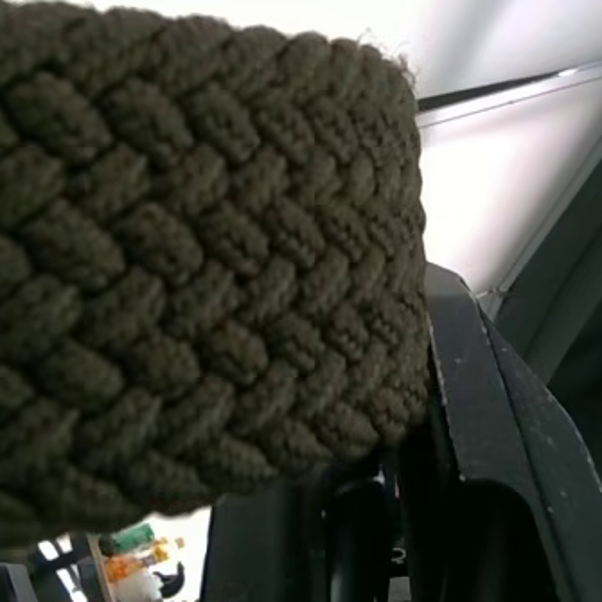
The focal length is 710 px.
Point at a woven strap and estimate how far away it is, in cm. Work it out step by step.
Location: (65, 175)
Edges: (83, 9), (83, 529)
Span in pixels = 529 − 9 = 520 px
Actual span ≈ 4.1 cm
Distance from the camera = focal length × actual span / span in pixels = 710 × 4.1 / 520 = 5.6 cm
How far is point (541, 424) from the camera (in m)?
0.066
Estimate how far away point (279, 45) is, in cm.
6.0
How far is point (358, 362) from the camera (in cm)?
6.1
